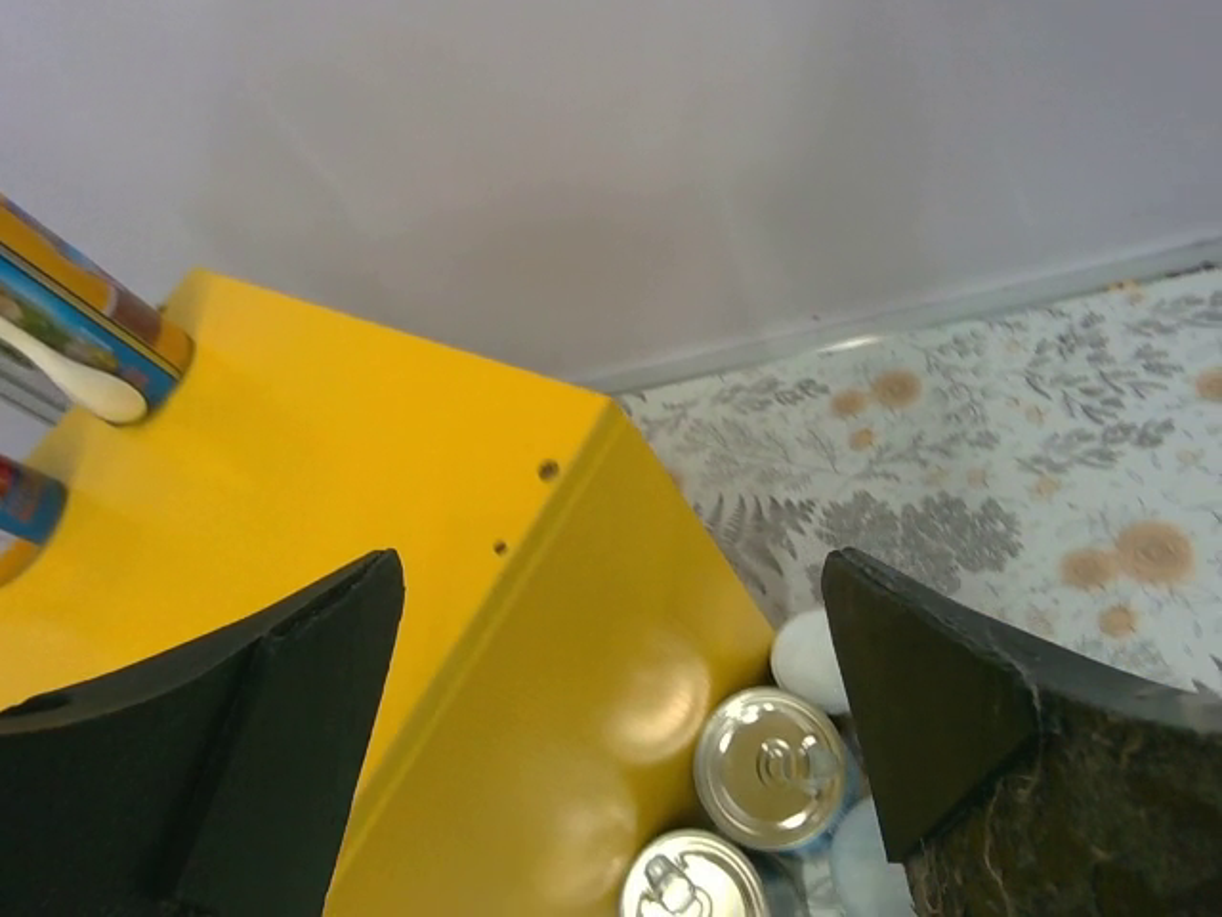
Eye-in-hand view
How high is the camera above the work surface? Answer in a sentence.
The camera is 21.7 in above the work surface.
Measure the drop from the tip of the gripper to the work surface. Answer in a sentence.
The tool tip's height over the work surface is 16.7 in.
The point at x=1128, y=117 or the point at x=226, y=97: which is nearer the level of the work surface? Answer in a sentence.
Of the point at x=1128, y=117 and the point at x=226, y=97, the point at x=1128, y=117 is lower.
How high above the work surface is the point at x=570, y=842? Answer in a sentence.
The point at x=570, y=842 is 7.7 in above the work surface.
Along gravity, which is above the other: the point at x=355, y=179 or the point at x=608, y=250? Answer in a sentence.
The one that's higher is the point at x=355, y=179.
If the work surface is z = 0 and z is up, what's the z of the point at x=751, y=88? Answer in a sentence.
Measured up from the work surface, the point at x=751, y=88 is at 9.7 in.
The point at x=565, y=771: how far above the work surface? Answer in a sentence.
Relative to the work surface, the height of the point at x=565, y=771 is 9.4 in.
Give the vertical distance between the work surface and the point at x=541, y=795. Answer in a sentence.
Measured up from the work surface, the point at x=541, y=795 is at 9.7 in.
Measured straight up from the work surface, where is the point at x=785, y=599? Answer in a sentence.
Relative to the work surface, the height of the point at x=785, y=599 is 0.0 in.
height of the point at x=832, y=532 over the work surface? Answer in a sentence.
Relative to the work surface, the height of the point at x=832, y=532 is 0.0 in.
